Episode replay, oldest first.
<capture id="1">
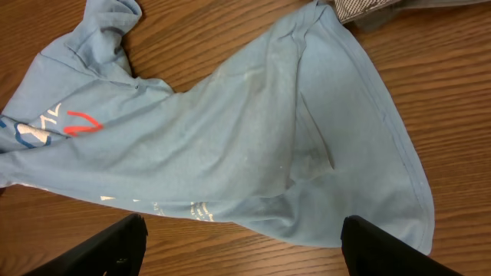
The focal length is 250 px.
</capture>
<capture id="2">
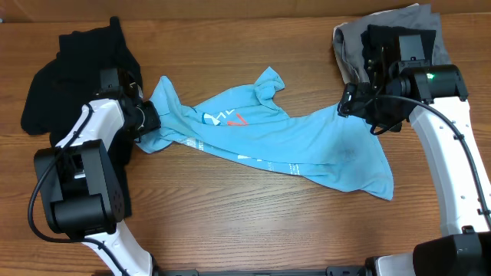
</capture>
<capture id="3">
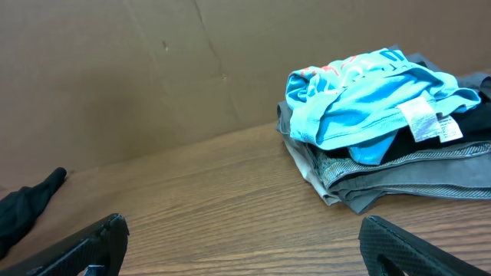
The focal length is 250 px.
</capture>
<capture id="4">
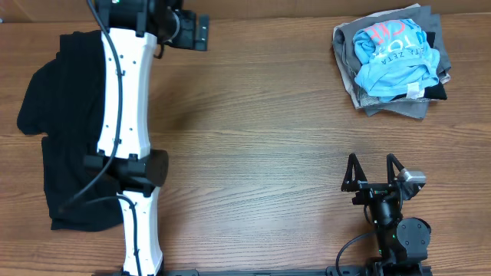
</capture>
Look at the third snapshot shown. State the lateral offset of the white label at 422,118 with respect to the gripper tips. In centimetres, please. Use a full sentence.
Relative to the jaws, the side-to-side position of the white label at 422,118 is 18.8 cm right.
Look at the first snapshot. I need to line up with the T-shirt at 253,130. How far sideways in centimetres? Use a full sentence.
The lateral move that lines the hand up with the T-shirt at 253,130 is 1.1 cm right.
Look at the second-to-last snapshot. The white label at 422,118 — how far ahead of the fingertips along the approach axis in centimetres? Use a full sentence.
For the fingertips to be even with the white label at 422,118, the arm must advance 17.5 cm.
